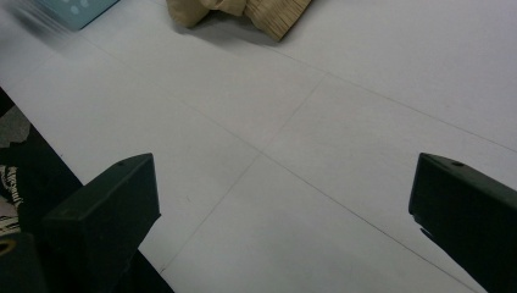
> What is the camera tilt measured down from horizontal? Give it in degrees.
59°
